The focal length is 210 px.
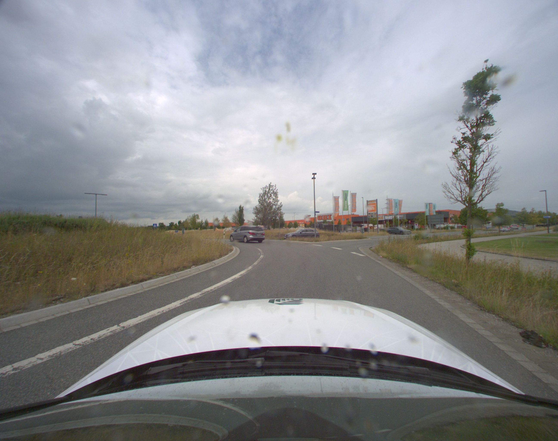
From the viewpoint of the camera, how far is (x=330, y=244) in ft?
60.7

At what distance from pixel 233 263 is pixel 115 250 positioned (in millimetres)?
4131

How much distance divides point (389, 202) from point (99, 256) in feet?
212

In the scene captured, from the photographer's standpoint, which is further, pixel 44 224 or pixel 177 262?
pixel 44 224

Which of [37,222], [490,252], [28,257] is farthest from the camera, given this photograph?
[490,252]

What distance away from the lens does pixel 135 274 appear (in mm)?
5486

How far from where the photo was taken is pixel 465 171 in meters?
6.15

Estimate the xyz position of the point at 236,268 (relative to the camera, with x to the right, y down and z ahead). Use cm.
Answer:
(-163, 170, 726)

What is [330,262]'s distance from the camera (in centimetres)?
849

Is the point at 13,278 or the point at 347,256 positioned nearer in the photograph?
the point at 13,278

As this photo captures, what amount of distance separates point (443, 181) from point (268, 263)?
21.5 feet

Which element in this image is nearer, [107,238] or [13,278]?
[13,278]

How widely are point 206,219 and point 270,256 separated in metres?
74.5

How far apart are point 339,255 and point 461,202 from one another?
5442mm

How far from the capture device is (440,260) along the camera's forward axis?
7.28 metres

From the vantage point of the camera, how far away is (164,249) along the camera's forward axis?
9.46m

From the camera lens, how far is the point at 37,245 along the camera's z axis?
269 inches

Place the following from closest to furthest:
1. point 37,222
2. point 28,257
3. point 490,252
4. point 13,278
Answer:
point 13,278 → point 28,257 → point 37,222 → point 490,252

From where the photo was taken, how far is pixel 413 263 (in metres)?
7.46

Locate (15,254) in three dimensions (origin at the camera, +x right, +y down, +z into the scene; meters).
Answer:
(-7.73, 1.02, 6.04)

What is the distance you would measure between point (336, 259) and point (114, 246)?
9110mm

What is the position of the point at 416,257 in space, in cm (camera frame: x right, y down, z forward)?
(487, 138, 764)

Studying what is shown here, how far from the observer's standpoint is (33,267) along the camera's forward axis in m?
5.37
